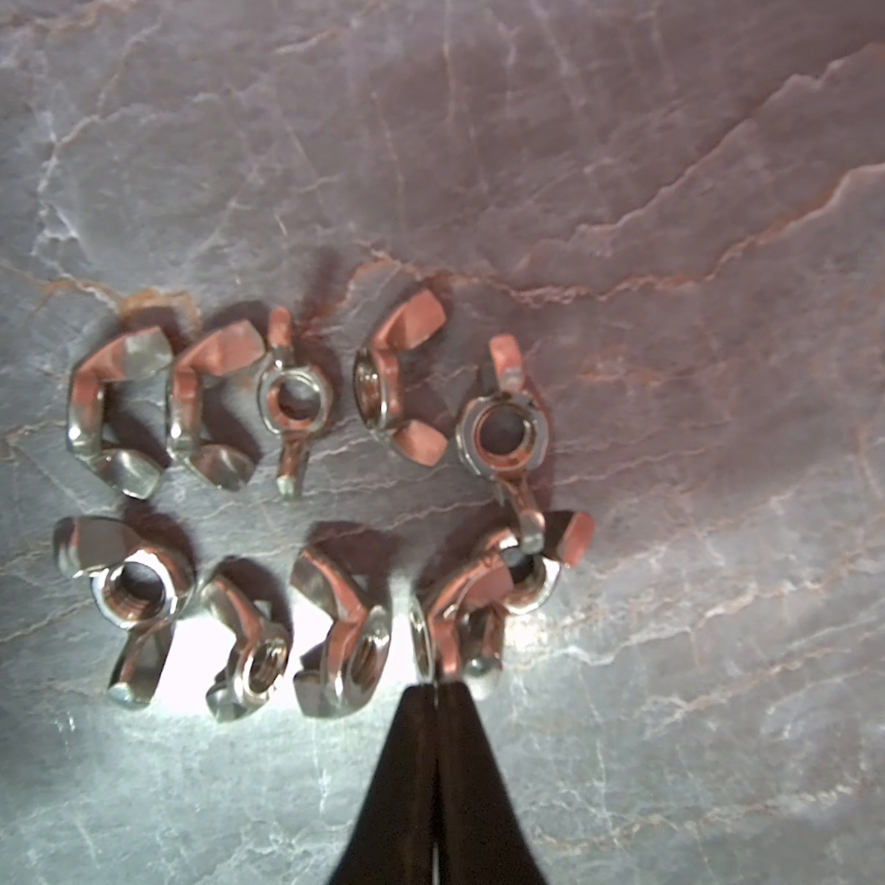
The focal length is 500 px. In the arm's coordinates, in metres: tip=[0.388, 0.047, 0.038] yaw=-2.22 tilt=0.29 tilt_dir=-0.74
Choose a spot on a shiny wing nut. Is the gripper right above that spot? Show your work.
Shiny wing nut: pixel (331, 687)
Where the gripper would land: (431, 666)
Gap right in the image ~ -0.020 m
Gap up in the image ~ -0.002 m
Image right, in the arm's axes = (cos(yaw), sin(yaw)) = (cos(-2.22), sin(-2.22)) = (-0.605, -0.797)
Image up, in the arm's axes = (-sin(yaw), cos(yaw)) = (0.797, -0.605)
Move = gap right * image right + gap up * image up = -0.020 * (-0.605, -0.797) + (-0.002) * (0.797, -0.605) = (0.011, 0.017) m
Target = tip + move = (0.388, 0.047) + (0.011, 0.017) = (0.399, 0.064) m
Distance to move = sqrt(0.011**2 + 0.017**2) = 0.02025 m
Lined up (within 0.02 m)? 0.02025 >= 0.02, so no
